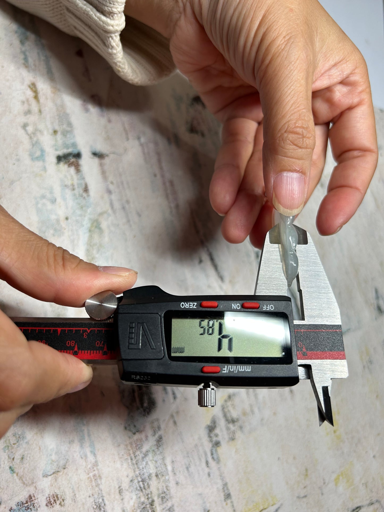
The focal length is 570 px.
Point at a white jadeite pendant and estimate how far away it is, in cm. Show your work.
Pixel: (288, 246)
Endpoints: (285, 215), (290, 287)
Span in pixels = √((290 − 285)² + (287 − 215)²) = 72 px
Actual span ≈ 2.9 cm
Distance from the camera = focal length × actual span ÷ span in pixels = 570 × 2.9 ÷ 72 = 23.0 cm
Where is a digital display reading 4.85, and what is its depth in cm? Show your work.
Pixel: (230, 336)
Endpoints: (172, 337), (288, 335)
Span in pixels = √((288 − 172)² + (337 − 335)²) = 116 px
Actual span ≈ 4.3 cm
Distance from the camera = focal length × actual span ÷ span in pixels = 570 × 4.3 ÷ 116 = 21.1 cm
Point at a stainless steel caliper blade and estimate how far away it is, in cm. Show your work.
Pixel: (313, 315)
Endpoints: (278, 224), (332, 424)
Span in pixels = √((332 − 278)² + (424 − 224)²) = 207 px
Actual span ≈ 8.0 cm
Distance from the camera = focal length × actual span ÷ span in pixels = 570 × 8.0 ÷ 207 = 22.0 cm
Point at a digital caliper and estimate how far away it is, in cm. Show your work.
Pixel: (215, 331)
Endpoints: (25, 337), (340, 329)
Span in pixels = √((340 − 25)² + (337 − 329)²) = 315 px
Actual span ≈ 11.7 cm
Distance from the camera = focal length × actual span ÷ span in pixels = 570 × 11.7 ÷ 315 = 21.2 cm
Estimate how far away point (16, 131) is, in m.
0.272
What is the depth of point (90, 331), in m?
0.216
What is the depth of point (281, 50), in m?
0.225
